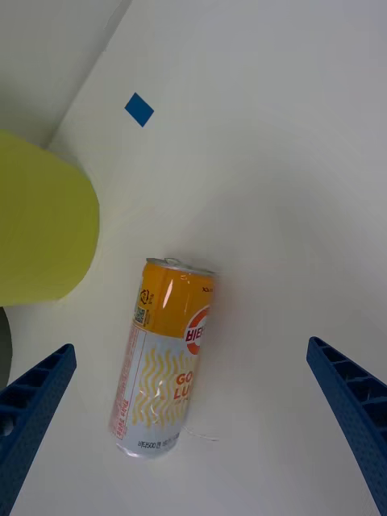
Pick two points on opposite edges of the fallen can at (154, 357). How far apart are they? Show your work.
Real span ≈ 5.0 cm
Endpoints: (125, 351), (195, 367)
Span in pixels = √((195 - 125)² + (367 - 351)²) = 72 px
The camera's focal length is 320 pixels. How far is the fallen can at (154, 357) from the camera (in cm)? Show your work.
Distance = focal length · real span / span in pixels = 320 · 5.0 / 72 = 22.2 cm
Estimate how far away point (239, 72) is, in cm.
25.3
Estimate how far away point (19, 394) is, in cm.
10.9
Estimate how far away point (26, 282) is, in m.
0.279
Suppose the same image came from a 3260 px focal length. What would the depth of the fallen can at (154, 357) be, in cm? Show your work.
Distance = focal length · real span / span in pixels = 3260 · 5.0 / 72 = 226.4 cm
